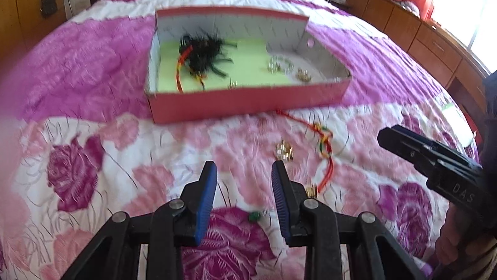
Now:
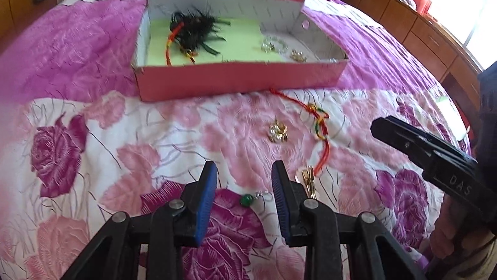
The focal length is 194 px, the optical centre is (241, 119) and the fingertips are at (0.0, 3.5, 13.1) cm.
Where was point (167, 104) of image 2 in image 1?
[179, 126]
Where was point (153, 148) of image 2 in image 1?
[167, 169]
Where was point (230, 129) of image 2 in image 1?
[238, 150]
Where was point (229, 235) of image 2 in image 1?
[238, 248]
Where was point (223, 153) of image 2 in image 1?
[232, 174]
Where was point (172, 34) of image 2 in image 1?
[182, 57]
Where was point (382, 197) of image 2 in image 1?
[384, 210]
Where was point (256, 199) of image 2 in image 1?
[262, 216]
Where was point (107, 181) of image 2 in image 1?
[124, 199]
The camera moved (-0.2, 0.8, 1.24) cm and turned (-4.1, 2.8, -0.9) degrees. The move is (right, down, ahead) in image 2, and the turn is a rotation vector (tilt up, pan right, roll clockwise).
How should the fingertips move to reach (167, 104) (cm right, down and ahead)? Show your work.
Match in image 1: (179, 126)
Lens distortion: small
Corrected for the turn = (179, 126) rotated by (4.1, -2.8, 0.9) degrees = (168, 111)
Disparity in y = 111 - 104 = 7 px, too small to triangulate
Depth by eye ≈ 18.8 cm
Right of the camera ≈ -7.6 cm
Down from the camera ≈ -1.6 cm
Offset = (right, down, depth) - fingertips = (-7.6, -1.6, 18.8) - (0.0, 3.5, 13.1) = (-7.6, -5.1, 5.7) cm
Between the fingers? no
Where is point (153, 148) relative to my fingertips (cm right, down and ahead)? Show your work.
Match in image 1: (167, 169)
Lens distortion: small
Corrected for the turn = (167, 169) rotated by (4.1, -2.8, 0.9) degrees = (157, 154)
Disparity in y = 154 - 148 = 6 px, too small to triangulate
Depth by eye ≈ 14.9 cm
Right of the camera ≈ -7.4 cm
Down from the camera ≈ 2.4 cm
Offset = (right, down, depth) - fingertips = (-7.4, 2.4, 14.9) - (0.0, 3.5, 13.1) = (-7.4, -1.1, 1.8) cm
Between the fingers? no
